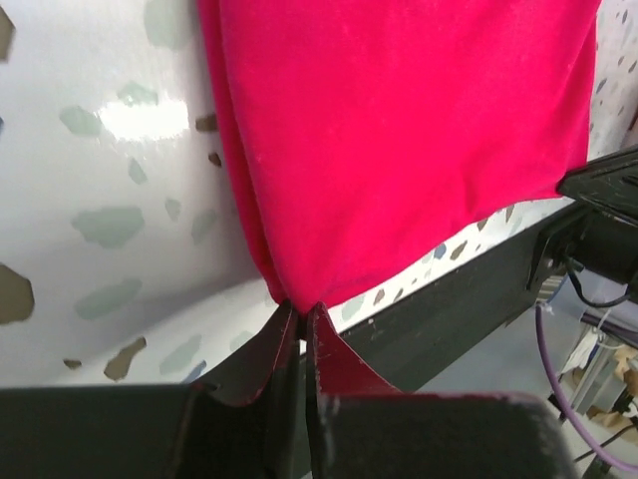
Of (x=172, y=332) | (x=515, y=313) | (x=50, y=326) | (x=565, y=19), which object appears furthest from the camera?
(x=515, y=313)

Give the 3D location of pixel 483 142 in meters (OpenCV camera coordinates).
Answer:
(0.087, -0.055, 0.212)

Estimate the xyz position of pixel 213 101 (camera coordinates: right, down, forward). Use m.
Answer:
(-0.036, -0.045, 0.124)

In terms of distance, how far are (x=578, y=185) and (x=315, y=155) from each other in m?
0.196

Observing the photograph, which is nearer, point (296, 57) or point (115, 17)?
point (115, 17)

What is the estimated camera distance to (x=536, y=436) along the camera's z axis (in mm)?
32

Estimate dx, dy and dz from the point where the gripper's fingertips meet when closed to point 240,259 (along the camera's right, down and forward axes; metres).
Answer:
(-0.026, -0.017, 0.010)

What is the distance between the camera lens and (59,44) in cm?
9.4

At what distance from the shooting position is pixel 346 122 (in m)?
0.152

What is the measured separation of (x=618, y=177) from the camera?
24.0 centimetres

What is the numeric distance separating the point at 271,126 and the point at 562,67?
7.67 inches

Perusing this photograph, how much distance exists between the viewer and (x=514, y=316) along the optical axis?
42.7 centimetres

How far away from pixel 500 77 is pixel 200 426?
0.727ft

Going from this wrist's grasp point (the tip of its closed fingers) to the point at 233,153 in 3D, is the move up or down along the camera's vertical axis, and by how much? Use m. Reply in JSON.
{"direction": "up", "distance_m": 0.055}

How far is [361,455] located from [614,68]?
1.350 feet

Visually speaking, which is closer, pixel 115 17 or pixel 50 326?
pixel 115 17

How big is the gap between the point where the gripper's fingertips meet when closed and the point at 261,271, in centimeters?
2.2

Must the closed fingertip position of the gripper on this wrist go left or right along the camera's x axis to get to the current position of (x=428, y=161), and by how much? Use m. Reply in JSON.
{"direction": "right", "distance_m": 0.059}

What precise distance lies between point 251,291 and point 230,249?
1.01 inches

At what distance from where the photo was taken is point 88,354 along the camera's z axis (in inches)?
5.25

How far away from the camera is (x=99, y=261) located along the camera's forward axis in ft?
0.401

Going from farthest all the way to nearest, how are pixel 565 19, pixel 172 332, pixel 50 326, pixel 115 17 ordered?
pixel 565 19, pixel 172 332, pixel 50 326, pixel 115 17

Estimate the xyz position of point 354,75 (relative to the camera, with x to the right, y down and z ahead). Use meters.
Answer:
(0.011, -0.063, 0.147)

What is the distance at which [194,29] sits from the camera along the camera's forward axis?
4.37 inches

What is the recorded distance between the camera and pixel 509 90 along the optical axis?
0.209 m

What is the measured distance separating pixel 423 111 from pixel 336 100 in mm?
53

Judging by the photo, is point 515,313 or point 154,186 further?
point 515,313
